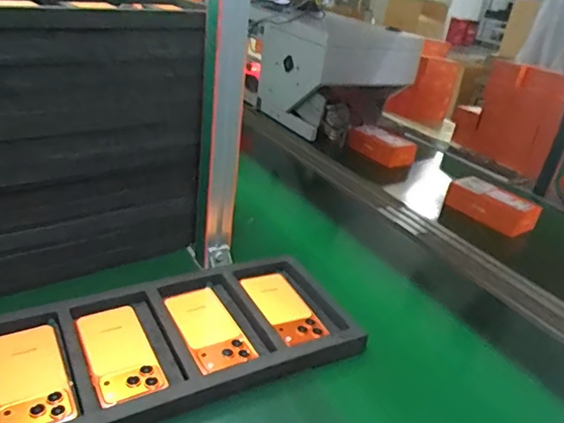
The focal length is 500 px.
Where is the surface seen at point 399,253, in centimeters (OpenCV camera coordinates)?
(45.0, 16.3, 188.6)

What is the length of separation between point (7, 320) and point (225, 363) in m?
0.278

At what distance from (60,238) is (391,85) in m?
1.134

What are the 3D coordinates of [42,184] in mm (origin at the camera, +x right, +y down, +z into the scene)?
(-321, -36, 670)

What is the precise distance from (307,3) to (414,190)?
2.381ft

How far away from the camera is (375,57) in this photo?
4.831 ft

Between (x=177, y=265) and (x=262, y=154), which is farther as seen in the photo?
(x=262, y=154)

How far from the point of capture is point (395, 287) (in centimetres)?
181.6

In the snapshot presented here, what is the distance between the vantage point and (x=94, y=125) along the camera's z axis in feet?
2.263

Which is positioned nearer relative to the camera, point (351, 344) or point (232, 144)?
point (351, 344)

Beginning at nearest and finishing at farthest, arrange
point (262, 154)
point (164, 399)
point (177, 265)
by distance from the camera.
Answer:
point (164, 399) → point (177, 265) → point (262, 154)

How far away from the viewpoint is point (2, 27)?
1.852 feet

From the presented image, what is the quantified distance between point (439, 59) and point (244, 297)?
4.774 ft

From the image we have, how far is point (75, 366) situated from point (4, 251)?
0.678 feet

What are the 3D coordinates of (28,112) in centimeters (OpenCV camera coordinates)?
(-31.8, -12.4, 63.2)

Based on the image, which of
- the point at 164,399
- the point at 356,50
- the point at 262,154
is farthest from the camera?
the point at 262,154

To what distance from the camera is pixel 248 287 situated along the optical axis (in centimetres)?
76.2

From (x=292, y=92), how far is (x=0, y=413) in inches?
48.86

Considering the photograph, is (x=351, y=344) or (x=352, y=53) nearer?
(x=351, y=344)

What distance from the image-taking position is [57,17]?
59.6 centimetres

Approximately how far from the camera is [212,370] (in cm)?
60.0

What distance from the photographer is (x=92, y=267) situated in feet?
2.528

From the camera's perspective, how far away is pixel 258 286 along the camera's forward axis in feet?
2.522
